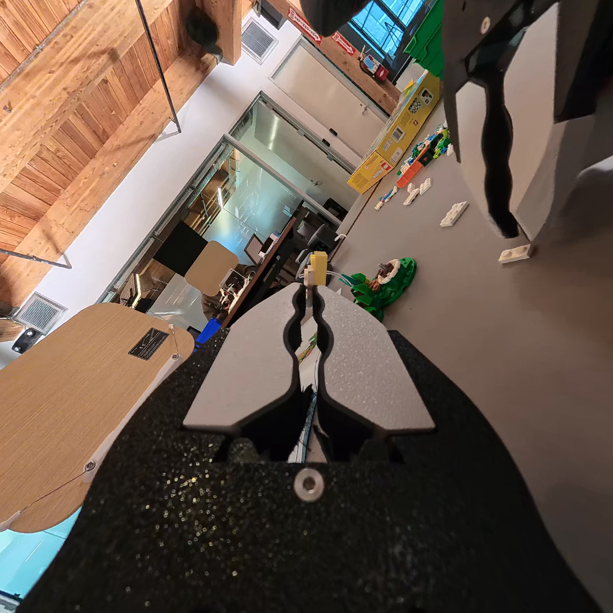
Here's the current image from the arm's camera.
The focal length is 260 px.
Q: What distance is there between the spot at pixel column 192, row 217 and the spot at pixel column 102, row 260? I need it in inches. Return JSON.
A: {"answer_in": 51.8}
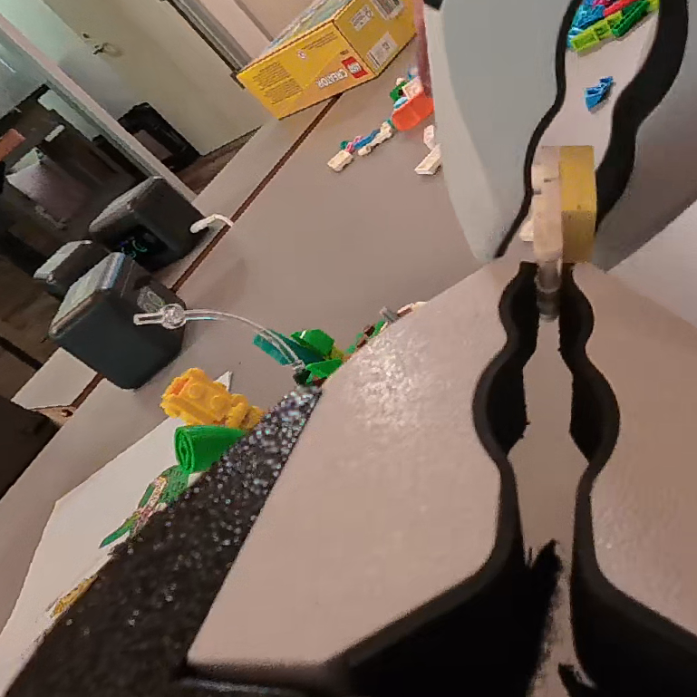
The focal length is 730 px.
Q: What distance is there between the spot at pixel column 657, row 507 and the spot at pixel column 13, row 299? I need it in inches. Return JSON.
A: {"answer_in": 177.5}
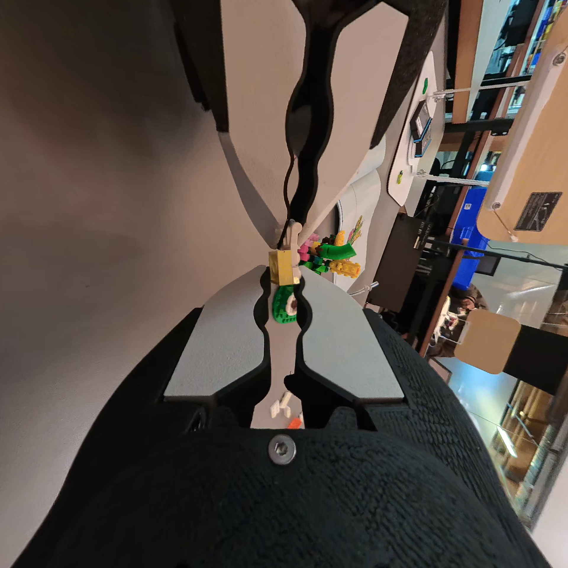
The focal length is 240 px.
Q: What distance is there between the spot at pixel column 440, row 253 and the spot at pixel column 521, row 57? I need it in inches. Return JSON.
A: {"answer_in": 48.3}
